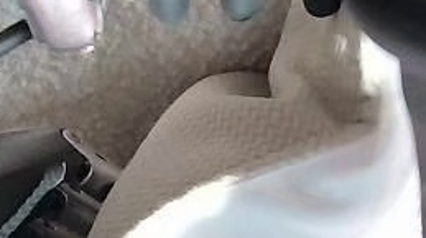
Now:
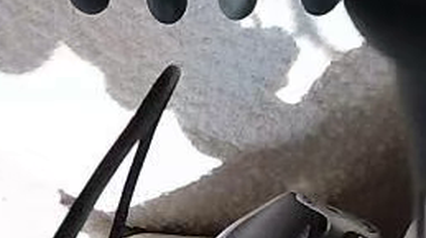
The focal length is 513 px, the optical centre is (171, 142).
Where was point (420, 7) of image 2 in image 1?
on the gripper
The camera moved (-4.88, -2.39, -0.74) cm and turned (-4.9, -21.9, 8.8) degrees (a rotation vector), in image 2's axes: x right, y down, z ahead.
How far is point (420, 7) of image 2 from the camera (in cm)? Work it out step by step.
In image 1: it moves with the camera, so can't triangulate
Depth by eye: about 5.9 cm
